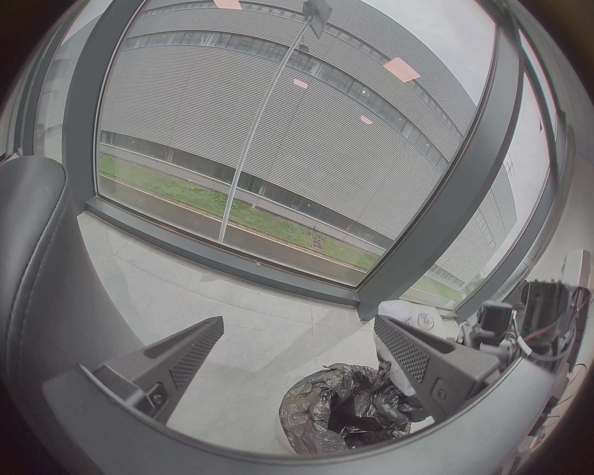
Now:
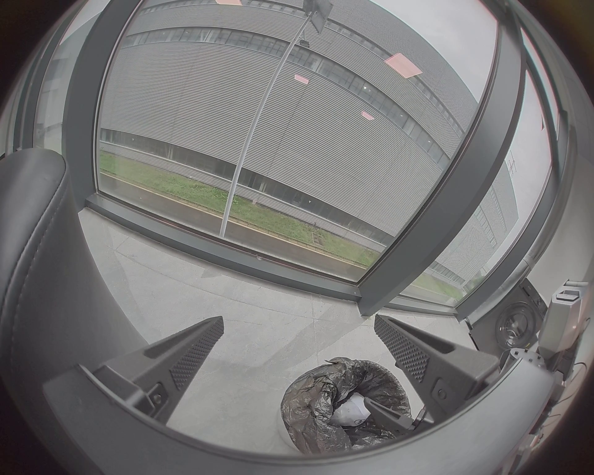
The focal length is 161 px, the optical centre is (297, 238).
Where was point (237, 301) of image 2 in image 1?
[236, 306]
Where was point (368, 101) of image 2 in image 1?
[367, 105]
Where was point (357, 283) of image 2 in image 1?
[356, 288]
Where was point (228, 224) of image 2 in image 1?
[227, 227]
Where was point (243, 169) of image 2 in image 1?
[242, 173]
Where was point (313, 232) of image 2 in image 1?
[312, 235]
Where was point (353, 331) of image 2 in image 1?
[352, 336]
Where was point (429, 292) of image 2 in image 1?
[428, 295]
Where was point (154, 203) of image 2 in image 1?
[153, 207]
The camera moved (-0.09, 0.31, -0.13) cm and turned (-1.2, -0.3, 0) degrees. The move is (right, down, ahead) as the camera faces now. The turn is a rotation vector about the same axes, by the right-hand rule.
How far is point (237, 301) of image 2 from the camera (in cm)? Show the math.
In image 1: (236, 306)
Lens distortion: small
Without the rotation = (236, 306) rotated by (1.2, 0.3, 0) degrees = (237, 302)
Disparity in y = 302 - 301 = 1 px, too small to triangulate
Depth ~ 50.0 cm
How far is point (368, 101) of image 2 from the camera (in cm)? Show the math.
In image 1: (367, 105)
Lens distortion: too large to triangulate
Depth ~ 36.7 cm
